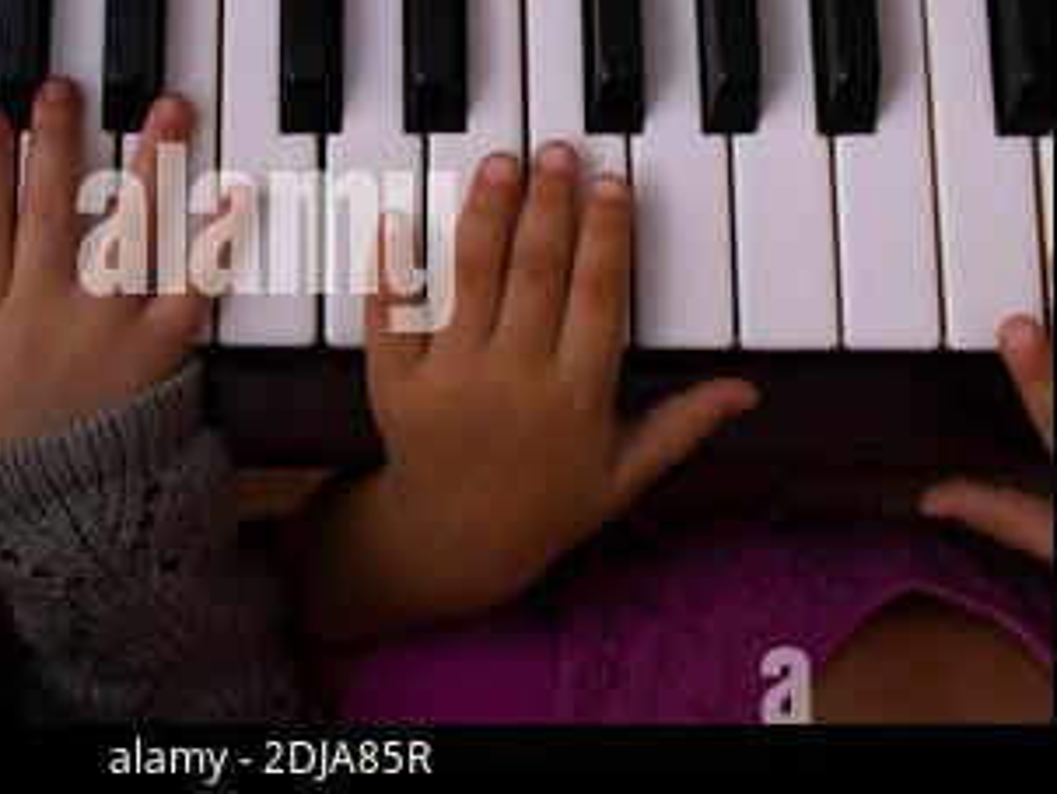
does the camera sit more than 33 cm from the grey knitted sleeve seen at (127, 564)
Reply YES or NO.
YES.
Find the distance between the spot at pixel (866, 431) and the camera. Tell me briefly.
Close to 47.7 cm.
From the viewpoint of this shot, is the spot at pixel (1002, 1) under 20 cm away? Reply YES or NO.
NO.
Report the depth value at the spot at pixel (33, 190). Tell me briefly.
Looks like 48.1 cm.
Is it more than 25 cm from the camera to the spot at pixel (99, 253)? Reply YES or NO.
YES.
Between the spot at pixel (866, 431) and the grey knitted sleeve seen at (127, 564), what's the distance? Tell me briefly.
Looks like 16.0 cm.
